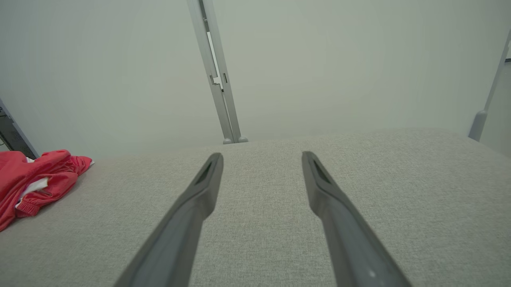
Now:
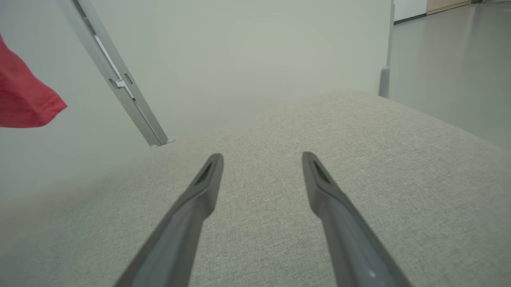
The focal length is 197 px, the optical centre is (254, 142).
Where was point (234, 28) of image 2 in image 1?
[330, 47]
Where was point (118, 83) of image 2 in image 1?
[215, 80]
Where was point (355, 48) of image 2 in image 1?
[453, 85]
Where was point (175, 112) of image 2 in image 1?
[254, 114]
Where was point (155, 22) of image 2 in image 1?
[261, 33]
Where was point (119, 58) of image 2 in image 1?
[222, 59]
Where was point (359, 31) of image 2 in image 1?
[461, 68]
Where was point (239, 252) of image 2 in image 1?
hidden
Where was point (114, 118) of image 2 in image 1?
[203, 109]
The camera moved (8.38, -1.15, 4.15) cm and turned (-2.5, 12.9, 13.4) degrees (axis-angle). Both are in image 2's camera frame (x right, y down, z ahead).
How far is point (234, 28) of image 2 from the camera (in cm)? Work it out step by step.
In image 1: (330, 47)
Lens distortion: small
With the camera's turn undone = (330, 47) rotated by (2.5, -12.9, -13.4) degrees = (260, 31)
Shift in x = 260 - 234 = 26 px
Pixels from centre = 260 - 254 = 6 px
Depth = (focal length · move right - pixels from centre · move ahead) / shift = (197 · 8.38 - 6 · 4.15) / 26 = (1650.86 - 24.9) / 26 = 1625.96 / 26 = 62.5 cm
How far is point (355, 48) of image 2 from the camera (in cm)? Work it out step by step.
In image 1: (453, 85)
Lens distortion: too large to triangulate
Estimated depth ≈ 75.4 cm
